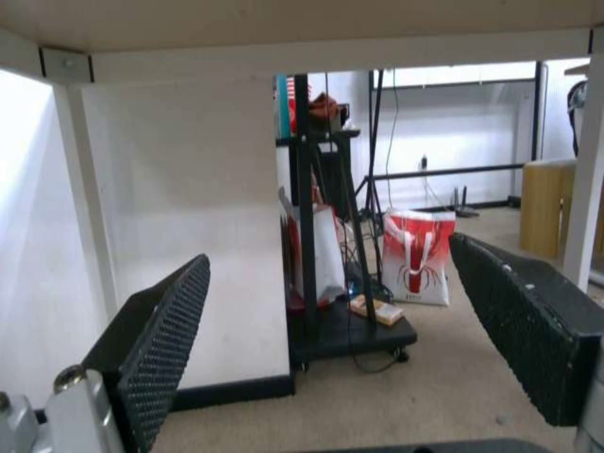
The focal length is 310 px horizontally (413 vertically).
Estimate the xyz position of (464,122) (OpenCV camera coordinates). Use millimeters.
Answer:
(1574, -803, 3021)

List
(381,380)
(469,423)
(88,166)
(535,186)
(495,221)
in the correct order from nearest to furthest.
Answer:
(88,166) → (469,423) → (381,380) → (535,186) → (495,221)

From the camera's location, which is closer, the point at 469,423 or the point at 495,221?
the point at 469,423

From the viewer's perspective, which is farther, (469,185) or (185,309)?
(469,185)

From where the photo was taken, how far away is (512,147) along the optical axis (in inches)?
122.22

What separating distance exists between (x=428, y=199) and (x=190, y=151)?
8.991ft

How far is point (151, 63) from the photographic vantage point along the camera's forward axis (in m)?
0.633

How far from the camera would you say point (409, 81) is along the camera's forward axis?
255.7 cm

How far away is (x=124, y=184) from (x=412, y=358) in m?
0.951

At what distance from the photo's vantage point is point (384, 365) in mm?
1007

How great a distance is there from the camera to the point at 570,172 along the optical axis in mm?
1689

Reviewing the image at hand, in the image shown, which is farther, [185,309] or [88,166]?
[88,166]

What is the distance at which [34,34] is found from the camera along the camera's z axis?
0.515 m

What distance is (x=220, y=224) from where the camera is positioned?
817 millimetres

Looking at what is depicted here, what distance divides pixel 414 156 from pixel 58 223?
2.873m

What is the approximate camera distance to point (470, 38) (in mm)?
692

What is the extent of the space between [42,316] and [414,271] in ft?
4.236

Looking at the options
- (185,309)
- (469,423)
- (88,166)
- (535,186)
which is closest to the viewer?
(185,309)

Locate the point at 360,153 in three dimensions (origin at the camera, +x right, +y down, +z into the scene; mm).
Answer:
(518, -540, 2859)

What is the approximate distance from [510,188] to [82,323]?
3605 millimetres

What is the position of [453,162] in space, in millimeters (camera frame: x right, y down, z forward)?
(1493, -515, 3065)

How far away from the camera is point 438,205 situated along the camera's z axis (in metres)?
3.069

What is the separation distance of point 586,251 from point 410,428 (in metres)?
0.583
